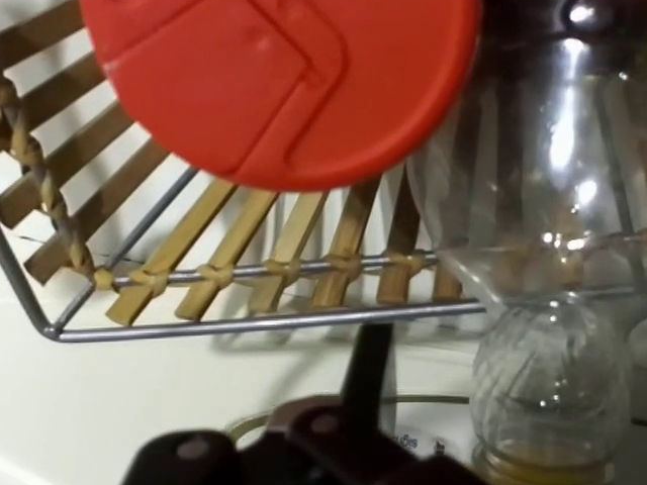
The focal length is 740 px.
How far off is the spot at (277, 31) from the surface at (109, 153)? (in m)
0.122 m
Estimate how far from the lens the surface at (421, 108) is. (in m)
0.128 m
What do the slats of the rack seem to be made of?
Wood or bamboo
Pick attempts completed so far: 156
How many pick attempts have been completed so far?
156 pick attempts
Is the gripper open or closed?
Can't tell from this view
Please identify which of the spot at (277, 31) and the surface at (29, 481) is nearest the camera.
the spot at (277, 31)
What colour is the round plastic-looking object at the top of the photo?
Red
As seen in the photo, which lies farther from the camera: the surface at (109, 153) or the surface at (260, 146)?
the surface at (109, 153)
